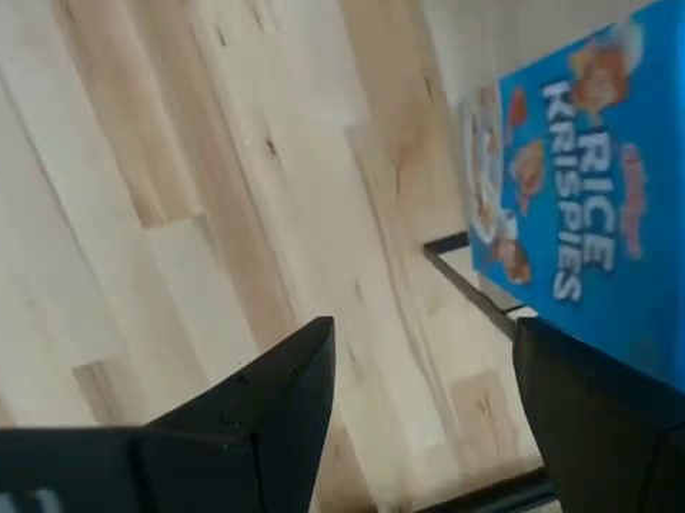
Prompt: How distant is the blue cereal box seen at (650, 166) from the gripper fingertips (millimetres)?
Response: about 58 millimetres

